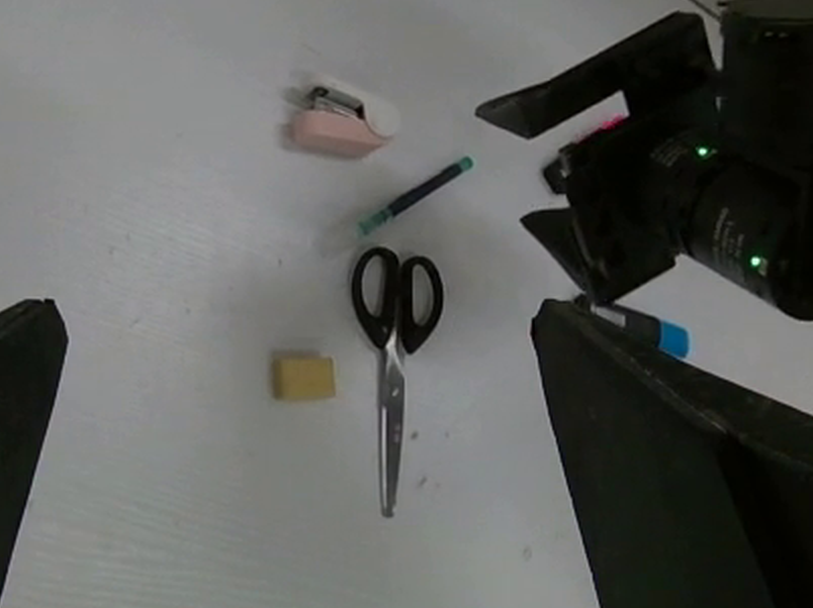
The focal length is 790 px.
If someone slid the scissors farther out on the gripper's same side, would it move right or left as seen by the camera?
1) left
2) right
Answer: 2
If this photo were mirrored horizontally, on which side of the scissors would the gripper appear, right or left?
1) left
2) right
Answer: 2
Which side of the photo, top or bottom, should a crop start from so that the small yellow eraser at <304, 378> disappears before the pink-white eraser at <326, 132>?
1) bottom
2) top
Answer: 1
